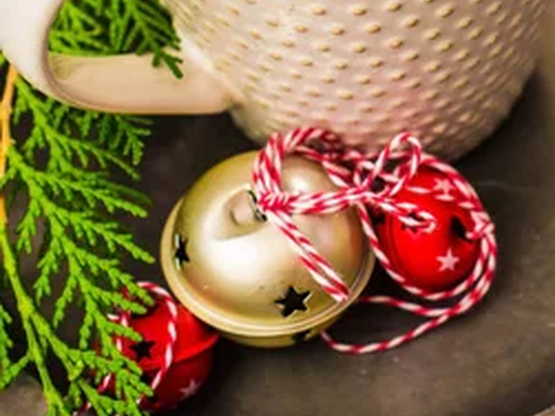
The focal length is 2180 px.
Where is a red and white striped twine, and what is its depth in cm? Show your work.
Location: (379, 198)
Edges: (268, 142), (480, 299)
Apparent size = √((480 − 268)² + (299 − 142)²) = 264 px
Real size ≈ 4.8 cm
Depth = focal length × real size ÷ apparent size = 2180 × 4.8 ÷ 264 = 39.6 cm
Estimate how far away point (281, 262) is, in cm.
38.5
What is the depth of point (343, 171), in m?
0.400
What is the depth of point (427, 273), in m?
0.397
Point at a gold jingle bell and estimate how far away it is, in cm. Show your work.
Location: (259, 257)
Edges: (166, 226), (363, 288)
Apparent size = √((363 − 166)² + (288 − 226)²) = 207 px
Real size ≈ 3.7 cm
Depth = focal length × real size ÷ apparent size = 2180 × 3.7 ÷ 207 = 39.0 cm
